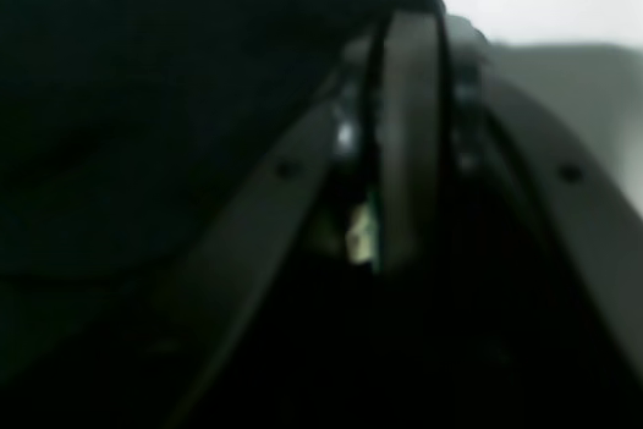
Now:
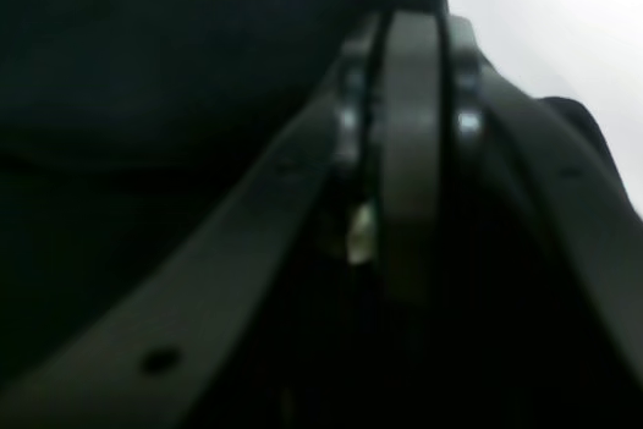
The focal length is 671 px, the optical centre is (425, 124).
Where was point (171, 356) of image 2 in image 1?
on the gripper
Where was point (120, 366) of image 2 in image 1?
on the gripper
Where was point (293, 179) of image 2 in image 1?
on the gripper
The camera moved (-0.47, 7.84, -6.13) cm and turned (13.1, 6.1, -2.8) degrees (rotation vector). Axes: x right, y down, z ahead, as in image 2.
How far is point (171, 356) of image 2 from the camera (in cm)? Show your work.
Match in image 1: it moves with the camera, so can't triangulate
Depth by eye: about 5.9 cm
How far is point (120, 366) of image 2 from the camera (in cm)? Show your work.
Match in image 1: it moves with the camera, so can't triangulate
Depth by eye: about 5.7 cm
